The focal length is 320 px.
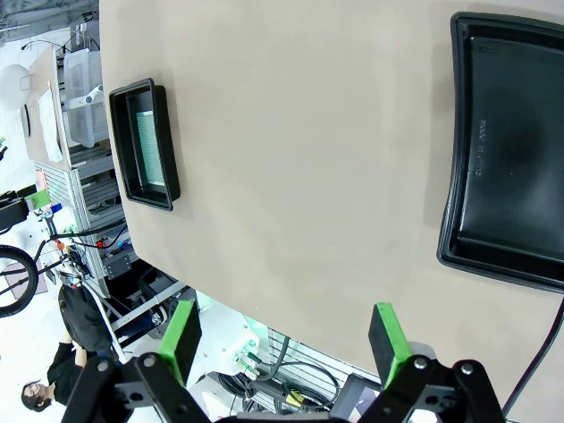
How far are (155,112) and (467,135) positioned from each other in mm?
363

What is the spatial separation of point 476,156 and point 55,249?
2107 millimetres

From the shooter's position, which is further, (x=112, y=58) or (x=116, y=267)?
(x=116, y=267)

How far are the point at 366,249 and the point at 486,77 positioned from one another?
7.62 inches

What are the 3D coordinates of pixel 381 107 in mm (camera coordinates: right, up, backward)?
(83, 87, -250)

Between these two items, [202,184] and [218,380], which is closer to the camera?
[202,184]

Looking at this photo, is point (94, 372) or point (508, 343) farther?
point (508, 343)

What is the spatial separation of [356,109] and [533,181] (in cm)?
16.1

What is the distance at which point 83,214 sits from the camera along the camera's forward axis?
1.344 metres

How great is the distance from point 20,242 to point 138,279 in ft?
4.582

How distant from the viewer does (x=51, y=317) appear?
86.76 inches

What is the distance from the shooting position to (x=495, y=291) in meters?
0.236

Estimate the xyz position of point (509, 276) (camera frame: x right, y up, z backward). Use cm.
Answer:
(17.3, -4.8, -19.6)

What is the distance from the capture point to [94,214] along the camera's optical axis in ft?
4.817

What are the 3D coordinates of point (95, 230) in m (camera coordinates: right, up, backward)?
(-0.908, -0.087, -1.376)

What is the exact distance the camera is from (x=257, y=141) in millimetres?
341

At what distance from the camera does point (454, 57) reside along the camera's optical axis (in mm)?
175

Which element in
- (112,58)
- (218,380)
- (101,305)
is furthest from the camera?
(101,305)

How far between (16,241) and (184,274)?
1.216 m

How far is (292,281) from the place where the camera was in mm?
384

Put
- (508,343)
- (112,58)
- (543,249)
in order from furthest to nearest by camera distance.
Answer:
(112,58), (508,343), (543,249)

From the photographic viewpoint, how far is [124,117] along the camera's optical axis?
1.536 feet

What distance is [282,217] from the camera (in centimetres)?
35.8
